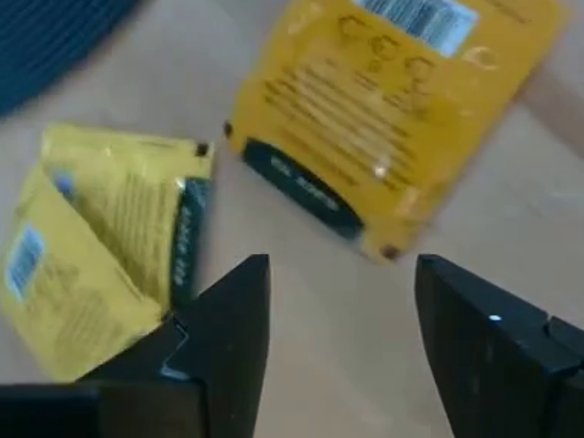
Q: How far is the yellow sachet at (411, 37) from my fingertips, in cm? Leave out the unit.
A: 6.3
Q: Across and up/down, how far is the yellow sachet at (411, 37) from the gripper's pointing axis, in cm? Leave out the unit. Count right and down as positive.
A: [1.6, -4.9]
